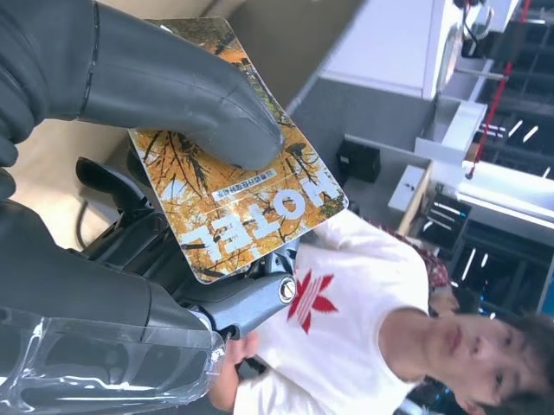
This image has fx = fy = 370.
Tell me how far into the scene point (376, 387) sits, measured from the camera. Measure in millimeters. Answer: 722
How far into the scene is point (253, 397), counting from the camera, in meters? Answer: 0.731
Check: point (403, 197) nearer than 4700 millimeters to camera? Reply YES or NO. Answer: YES
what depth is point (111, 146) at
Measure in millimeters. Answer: 429
